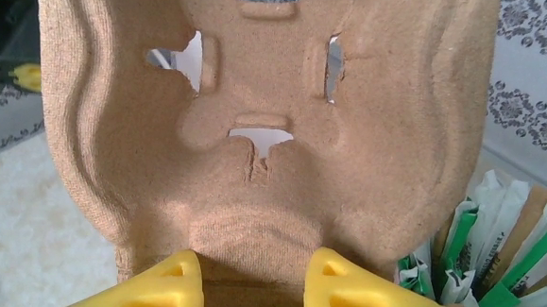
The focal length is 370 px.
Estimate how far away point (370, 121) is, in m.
0.109
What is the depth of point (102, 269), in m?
0.481
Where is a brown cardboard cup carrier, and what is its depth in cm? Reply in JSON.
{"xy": [271, 73], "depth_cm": 12.6}
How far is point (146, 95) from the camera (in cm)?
10.5
